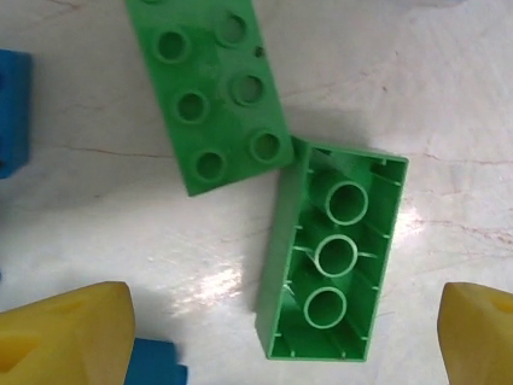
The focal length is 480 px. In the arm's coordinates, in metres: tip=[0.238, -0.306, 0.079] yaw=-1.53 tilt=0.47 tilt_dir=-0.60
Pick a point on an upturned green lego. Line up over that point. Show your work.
Upturned green lego: at (328, 255)
Spot straight below the gripper: (230, 225)
Gap right in the picture ~ 0.027 m
Gap up in the picture ~ -0.007 m
Picture right, in the arm's axes = (cos(yaw), sin(yaw)) = (cos(-1.53), sin(-1.53)) = (0.041, -0.999)
Picture up, in the arm's axes = (-sin(yaw), cos(yaw)) = (0.999, 0.041)
Move = gap right * picture right + gap up * picture up = 0.027 * (0.041, -0.999) + (-0.007) * (0.999, 0.041) = (-0.006, -0.027) m
New position = tip + move = (0.238, -0.306) + (-0.006, -0.027) = (0.232, -0.333) m
Length of the move = sqrt((-0.006)**2 + (-0.027)**2) = 0.028 m
Lined up before moving (within 0.02 m)? 0.028 >= 0.02, so no
